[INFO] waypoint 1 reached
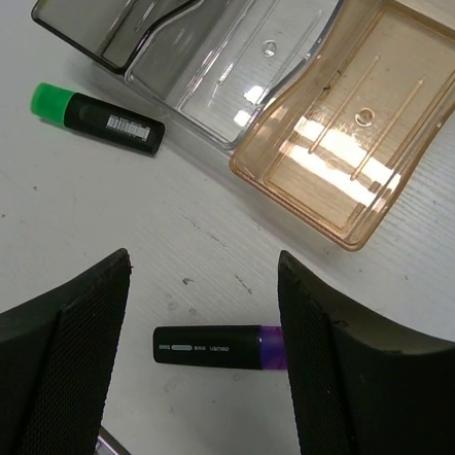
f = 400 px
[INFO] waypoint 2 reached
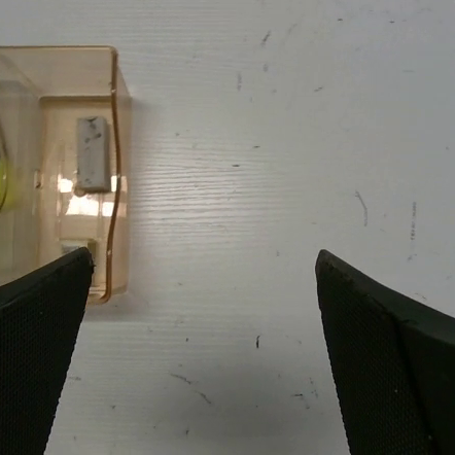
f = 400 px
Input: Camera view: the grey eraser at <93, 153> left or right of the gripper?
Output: left
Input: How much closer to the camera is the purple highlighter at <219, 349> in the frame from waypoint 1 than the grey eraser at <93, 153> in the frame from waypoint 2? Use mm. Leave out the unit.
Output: 39
